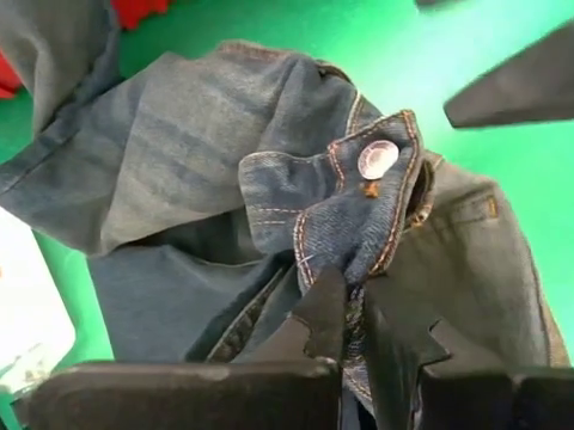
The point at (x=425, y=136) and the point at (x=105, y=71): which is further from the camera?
point at (x=425, y=136)
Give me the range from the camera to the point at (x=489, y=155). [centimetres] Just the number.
32.8
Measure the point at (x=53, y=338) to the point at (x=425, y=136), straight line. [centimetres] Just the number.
35.6
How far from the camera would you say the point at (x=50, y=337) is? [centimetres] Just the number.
32.1
